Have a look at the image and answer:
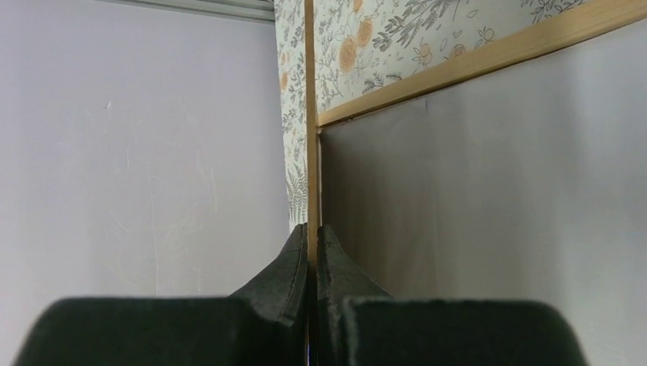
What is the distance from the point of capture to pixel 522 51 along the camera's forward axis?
0.22 m

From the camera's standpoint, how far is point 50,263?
521 mm

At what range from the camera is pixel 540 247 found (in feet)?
0.71

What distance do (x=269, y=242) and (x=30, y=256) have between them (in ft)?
1.17

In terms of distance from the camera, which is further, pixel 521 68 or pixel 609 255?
pixel 521 68

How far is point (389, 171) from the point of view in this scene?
0.35 metres

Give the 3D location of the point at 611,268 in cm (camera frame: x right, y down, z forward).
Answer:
(14.2, 4.2, 18.2)

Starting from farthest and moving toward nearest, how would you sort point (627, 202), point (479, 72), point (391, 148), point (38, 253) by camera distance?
point (38, 253), point (391, 148), point (479, 72), point (627, 202)

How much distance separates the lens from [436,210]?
0.965ft

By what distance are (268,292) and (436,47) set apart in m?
0.27

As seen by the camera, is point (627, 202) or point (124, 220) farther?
point (124, 220)

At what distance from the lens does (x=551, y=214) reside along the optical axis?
0.21m

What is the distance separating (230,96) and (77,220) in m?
0.32

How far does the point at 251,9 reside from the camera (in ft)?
2.27

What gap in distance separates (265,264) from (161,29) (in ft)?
1.47

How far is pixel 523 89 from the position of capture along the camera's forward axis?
0.731 feet

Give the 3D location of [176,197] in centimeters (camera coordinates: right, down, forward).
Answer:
(-24.5, 2.4, 60.5)

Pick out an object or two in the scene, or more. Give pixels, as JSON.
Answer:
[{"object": "thin wooden rail", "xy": [310, 150]}]
